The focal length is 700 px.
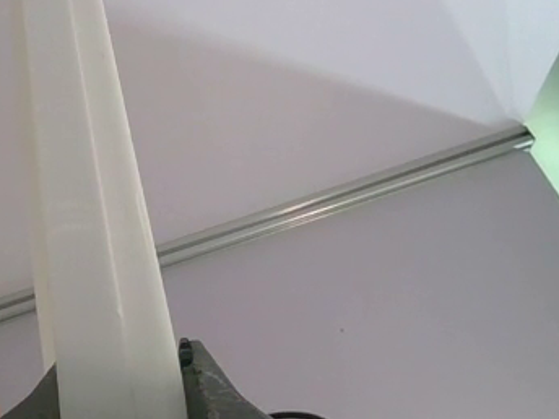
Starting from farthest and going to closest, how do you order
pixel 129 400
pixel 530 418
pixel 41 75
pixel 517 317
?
1. pixel 517 317
2. pixel 530 418
3. pixel 41 75
4. pixel 129 400

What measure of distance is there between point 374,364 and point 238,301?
8.09 inches

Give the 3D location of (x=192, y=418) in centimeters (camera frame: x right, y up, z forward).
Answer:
(-1.3, -3.1, 10.2)

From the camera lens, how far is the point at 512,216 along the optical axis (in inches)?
42.92

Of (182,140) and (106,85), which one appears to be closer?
(106,85)

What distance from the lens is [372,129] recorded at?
38.98 inches

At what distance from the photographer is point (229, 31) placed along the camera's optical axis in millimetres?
725

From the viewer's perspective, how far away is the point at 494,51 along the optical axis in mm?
949

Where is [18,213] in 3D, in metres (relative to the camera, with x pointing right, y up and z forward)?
(-0.320, -0.003, 0.820)

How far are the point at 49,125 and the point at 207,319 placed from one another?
2.923 feet

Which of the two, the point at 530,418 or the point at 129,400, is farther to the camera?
the point at 530,418

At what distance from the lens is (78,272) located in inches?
4.09

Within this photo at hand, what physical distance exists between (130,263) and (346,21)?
717 millimetres

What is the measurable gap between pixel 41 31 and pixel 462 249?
0.976 meters

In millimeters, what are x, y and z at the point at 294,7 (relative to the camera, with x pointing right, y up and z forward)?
(11, 202, 736)

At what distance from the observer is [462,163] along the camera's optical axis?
1117 mm

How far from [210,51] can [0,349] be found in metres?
0.542

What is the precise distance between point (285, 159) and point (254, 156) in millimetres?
52

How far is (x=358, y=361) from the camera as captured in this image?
967mm

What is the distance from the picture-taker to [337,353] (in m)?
0.971

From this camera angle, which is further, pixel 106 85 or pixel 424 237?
pixel 424 237

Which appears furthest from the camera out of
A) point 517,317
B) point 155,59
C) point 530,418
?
point 517,317

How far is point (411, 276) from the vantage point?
103.5 centimetres
